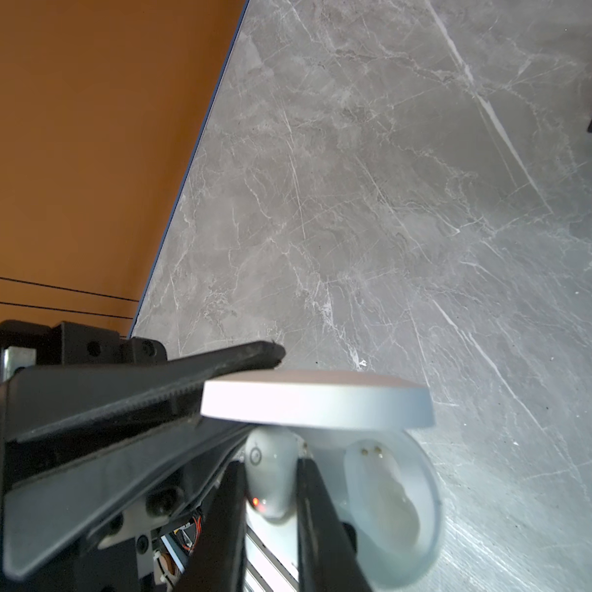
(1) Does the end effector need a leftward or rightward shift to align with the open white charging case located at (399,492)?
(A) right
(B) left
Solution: (A) right
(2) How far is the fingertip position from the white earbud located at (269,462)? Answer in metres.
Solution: 0.012 m
